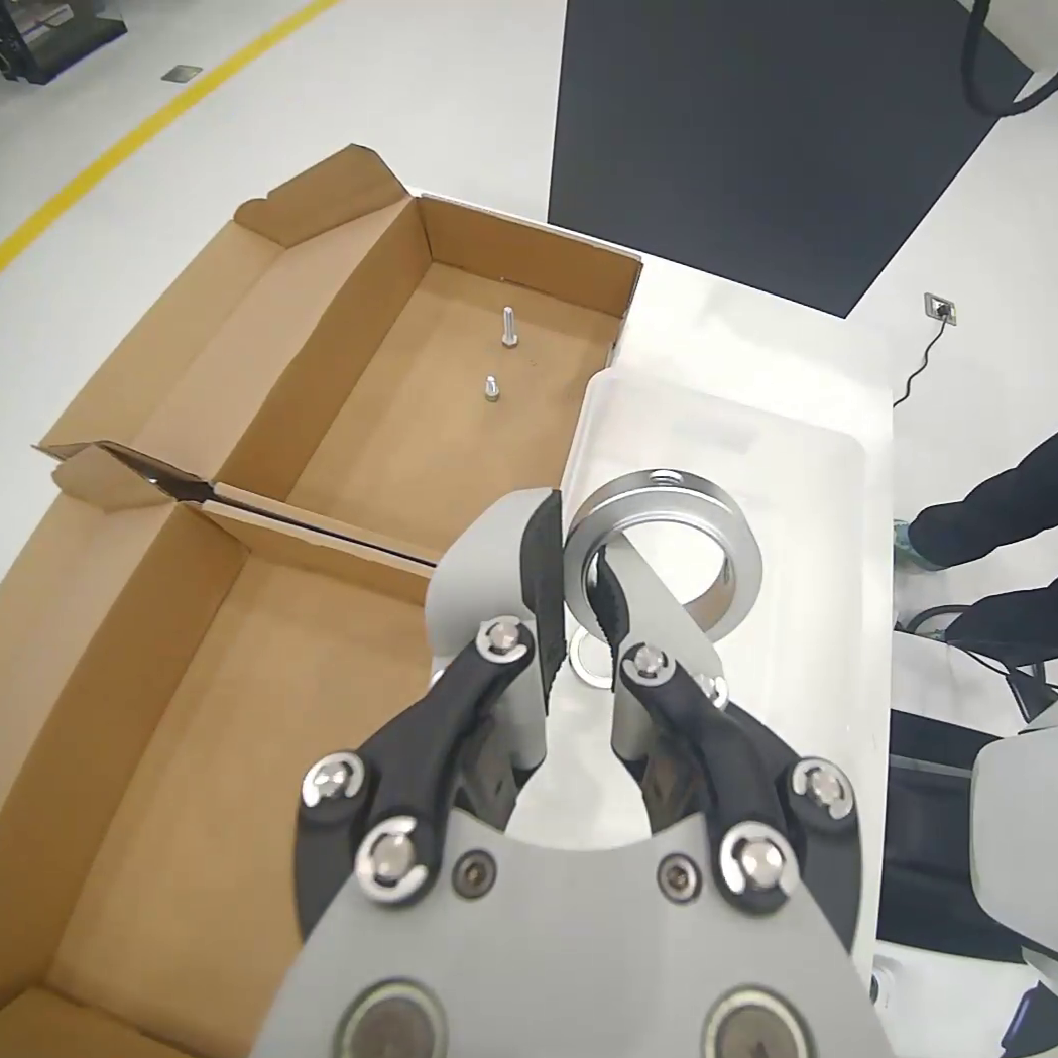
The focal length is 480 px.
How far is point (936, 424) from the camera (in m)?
1.445
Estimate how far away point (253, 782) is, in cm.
29.1
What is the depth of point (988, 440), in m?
1.462
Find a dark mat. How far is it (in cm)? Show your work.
Position in the image: (784, 140)
Endpoints: (553, 158), (969, 158)
Apparent size = 969 - 553 = 416 px
True size ≈ 77.8 cm
Depth = focal length × true size / apparent size = 480 × 77.8 / 416 = 89.8 cm
